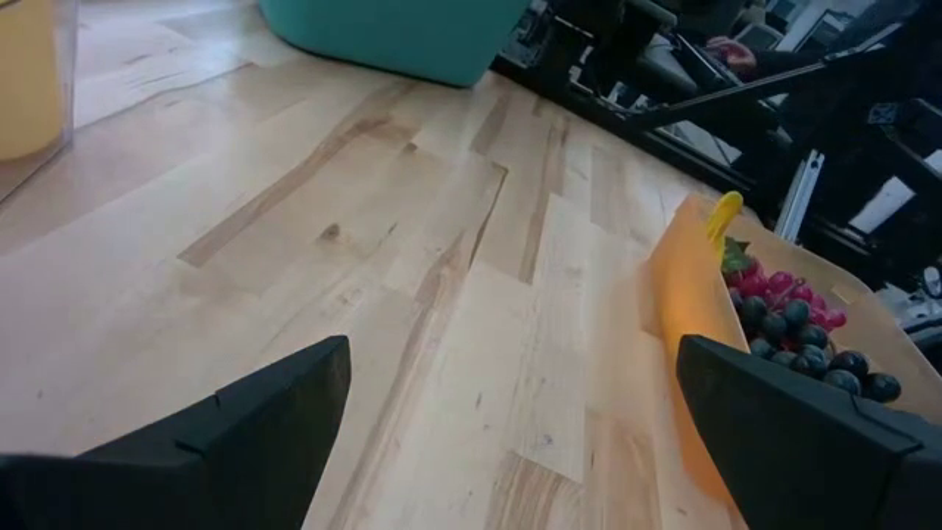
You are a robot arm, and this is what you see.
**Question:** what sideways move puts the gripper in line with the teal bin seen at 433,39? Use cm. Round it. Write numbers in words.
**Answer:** Left five centimetres.

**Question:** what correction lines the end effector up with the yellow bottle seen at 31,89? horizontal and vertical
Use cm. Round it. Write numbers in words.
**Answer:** Left twenty-one centimetres; up six centimetres.

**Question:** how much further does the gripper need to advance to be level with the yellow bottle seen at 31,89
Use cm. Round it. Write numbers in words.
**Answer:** Thirteen centimetres.

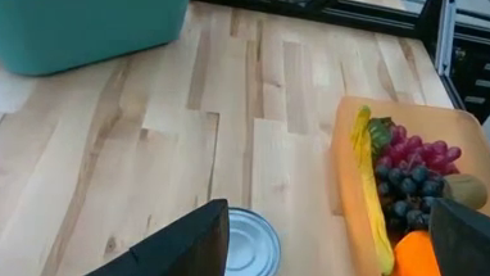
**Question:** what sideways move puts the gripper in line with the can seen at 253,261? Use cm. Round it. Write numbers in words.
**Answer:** Left five centimetres.

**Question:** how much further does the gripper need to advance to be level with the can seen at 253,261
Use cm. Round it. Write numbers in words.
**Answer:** Twenty-one centimetres.

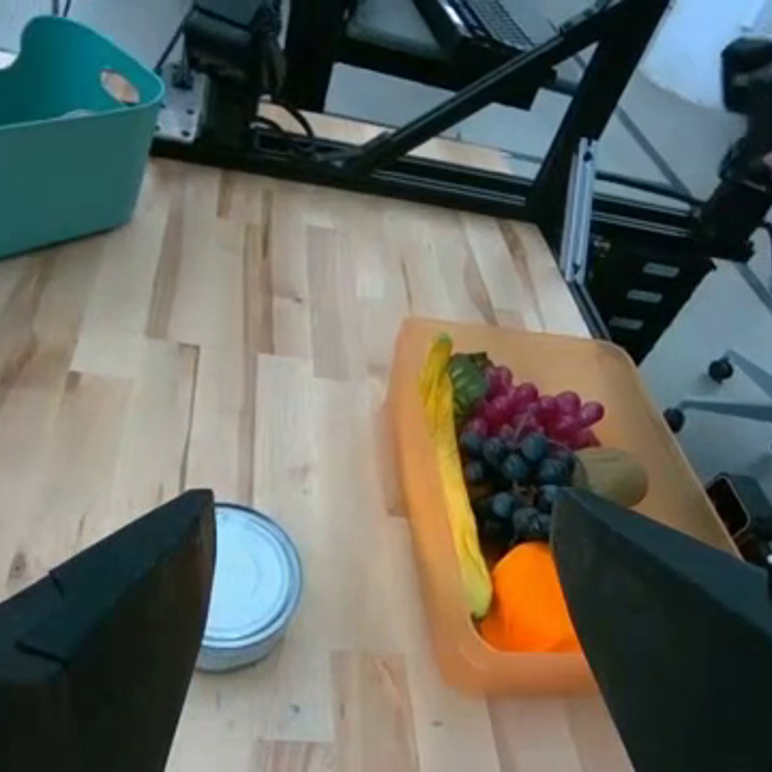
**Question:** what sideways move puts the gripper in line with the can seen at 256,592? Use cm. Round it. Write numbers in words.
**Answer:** Left five centimetres.

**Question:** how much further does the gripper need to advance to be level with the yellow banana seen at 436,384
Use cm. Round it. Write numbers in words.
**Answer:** Thirty-three centimetres.

